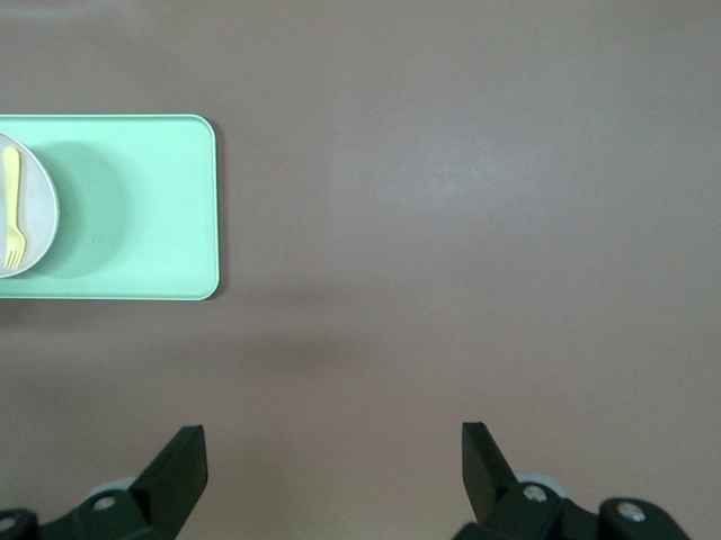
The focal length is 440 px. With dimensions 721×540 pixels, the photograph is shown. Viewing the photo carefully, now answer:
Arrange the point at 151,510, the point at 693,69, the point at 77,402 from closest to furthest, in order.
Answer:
the point at 151,510 → the point at 693,69 → the point at 77,402

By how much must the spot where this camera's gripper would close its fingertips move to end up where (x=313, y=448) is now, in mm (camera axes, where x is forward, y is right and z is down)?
(506, -66, 213)

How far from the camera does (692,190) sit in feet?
1.985

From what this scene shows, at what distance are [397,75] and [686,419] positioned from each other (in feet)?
2.158

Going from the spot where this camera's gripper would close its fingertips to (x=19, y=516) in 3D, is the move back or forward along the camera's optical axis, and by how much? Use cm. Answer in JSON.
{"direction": "back", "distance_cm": 6.6}

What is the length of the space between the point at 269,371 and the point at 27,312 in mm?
383

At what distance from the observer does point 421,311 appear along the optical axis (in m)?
0.639

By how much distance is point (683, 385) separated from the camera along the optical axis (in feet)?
2.092

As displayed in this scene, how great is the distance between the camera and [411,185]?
619 millimetres

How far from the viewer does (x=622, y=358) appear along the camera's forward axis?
636mm

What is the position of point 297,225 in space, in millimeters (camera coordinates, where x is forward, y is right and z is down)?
(631, -94, -67)

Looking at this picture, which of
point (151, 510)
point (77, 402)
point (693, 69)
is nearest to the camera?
point (151, 510)

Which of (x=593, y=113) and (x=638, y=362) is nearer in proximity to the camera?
(x=593, y=113)

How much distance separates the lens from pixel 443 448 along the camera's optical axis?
66.2 cm

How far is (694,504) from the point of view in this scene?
0.658m

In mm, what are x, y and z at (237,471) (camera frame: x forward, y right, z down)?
(679, -198, 314)

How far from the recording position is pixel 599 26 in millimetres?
585

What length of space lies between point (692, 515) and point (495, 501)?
78.5 cm

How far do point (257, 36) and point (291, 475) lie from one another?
0.651 meters

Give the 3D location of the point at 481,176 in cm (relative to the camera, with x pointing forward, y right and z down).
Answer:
(61.4, 16.7, -13.5)

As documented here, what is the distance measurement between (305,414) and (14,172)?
553 millimetres

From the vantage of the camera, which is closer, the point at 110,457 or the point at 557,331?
the point at 557,331

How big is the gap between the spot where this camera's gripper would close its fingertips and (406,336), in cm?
48.7

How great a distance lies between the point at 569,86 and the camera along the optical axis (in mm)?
595

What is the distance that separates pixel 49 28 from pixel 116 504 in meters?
0.752

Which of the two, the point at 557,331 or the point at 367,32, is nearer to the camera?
the point at 367,32

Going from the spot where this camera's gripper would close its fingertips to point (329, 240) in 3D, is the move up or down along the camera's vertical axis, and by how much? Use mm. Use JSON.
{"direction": "up", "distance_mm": 106}
